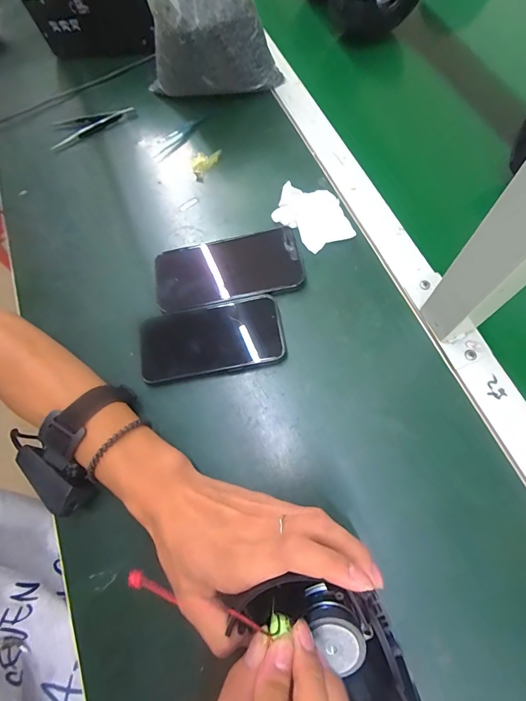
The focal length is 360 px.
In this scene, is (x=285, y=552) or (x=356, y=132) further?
(x=356, y=132)

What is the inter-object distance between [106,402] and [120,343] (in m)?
0.09

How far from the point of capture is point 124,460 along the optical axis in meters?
0.29

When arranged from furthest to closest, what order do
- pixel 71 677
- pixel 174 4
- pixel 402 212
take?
pixel 402 212 > pixel 174 4 > pixel 71 677

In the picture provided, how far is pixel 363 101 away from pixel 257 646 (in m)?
0.77

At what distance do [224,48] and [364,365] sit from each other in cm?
39.6

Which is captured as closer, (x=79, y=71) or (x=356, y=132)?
(x=79, y=71)

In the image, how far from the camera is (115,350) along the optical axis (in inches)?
14.88

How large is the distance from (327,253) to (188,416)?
9.00 inches

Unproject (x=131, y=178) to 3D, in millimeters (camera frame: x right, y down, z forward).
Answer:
(-172, -225, 465)

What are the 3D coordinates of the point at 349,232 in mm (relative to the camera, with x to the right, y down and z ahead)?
(96, -131, 396)

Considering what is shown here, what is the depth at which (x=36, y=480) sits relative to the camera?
1.008 ft

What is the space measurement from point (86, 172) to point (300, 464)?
467 mm

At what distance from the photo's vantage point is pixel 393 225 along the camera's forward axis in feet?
1.32

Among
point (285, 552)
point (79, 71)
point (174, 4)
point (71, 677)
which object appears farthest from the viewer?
point (79, 71)

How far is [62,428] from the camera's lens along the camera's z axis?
289 mm

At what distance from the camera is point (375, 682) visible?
257 millimetres

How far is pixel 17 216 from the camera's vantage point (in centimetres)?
46.2

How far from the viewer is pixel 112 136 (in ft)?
1.63

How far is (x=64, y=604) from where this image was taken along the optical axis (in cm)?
34.3

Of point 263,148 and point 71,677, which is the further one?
point 263,148

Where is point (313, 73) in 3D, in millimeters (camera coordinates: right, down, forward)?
(86, -474, 610)

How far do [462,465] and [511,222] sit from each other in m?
0.20
